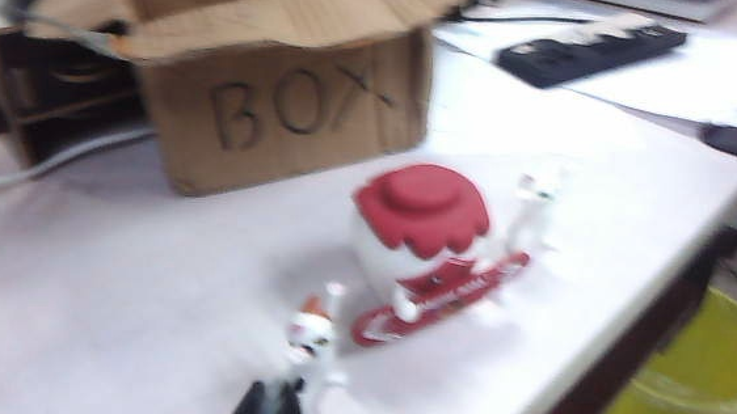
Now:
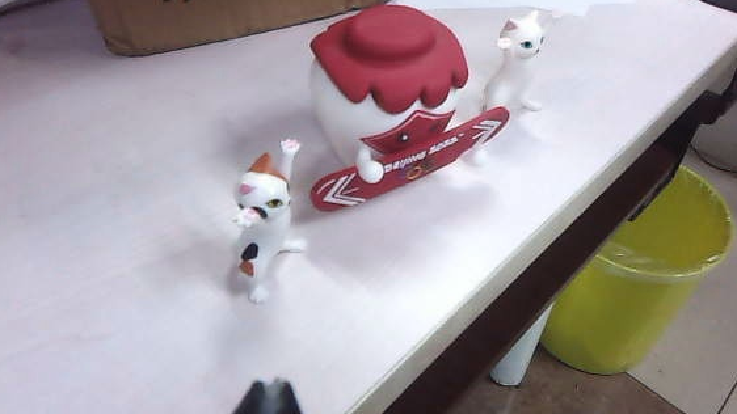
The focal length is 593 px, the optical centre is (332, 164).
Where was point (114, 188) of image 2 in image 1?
[175, 320]
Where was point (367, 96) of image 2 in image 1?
[403, 244]
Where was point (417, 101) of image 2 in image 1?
[446, 249]
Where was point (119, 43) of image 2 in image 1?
[183, 186]
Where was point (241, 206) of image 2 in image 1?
[292, 343]
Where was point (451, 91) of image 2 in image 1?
[475, 239]
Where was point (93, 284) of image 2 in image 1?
[156, 413]
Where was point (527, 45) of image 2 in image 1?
[544, 196]
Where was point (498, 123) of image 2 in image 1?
[519, 266]
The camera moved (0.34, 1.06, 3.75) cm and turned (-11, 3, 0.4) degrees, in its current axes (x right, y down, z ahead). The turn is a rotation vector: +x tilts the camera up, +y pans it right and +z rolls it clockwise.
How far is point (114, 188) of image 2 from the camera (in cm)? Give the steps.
In image 1: (175, 320)
Lens distortion: small
Corrected for the turn = (175, 320) rotated by (11, -3, -0.4) degrees = (147, 205)
Disparity in x = 147 - 114 = 33 px
Pixels from centre = 147 - 332 = -185 px
Depth = (focal length * move right - pixels from centre * move ahead) / disparity = (593 * 0.34 - (-185) * 3.75) / 33 = (201.62 - (-693.75)) / 33 = 895.37 / 33 = 27.1 cm
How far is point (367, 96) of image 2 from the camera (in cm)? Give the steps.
In image 1: (403, 244)
Lens distortion: small
Corrected for the turn = (403, 244) rotated by (11, -3, -0.4) degrees = (371, 129)
Disparity in y = 129 - 96 = 33 px
Pixels from centre = 129 - 164 = -35 px
Depth = (focal length * move down - pixels from centre * move ahead) / disparity = (593 * 1.06 - (-35) * 3.75) / 33 = (628.58 - (-131.25)) / 33 = 759.83 / 33 = 23.0 cm
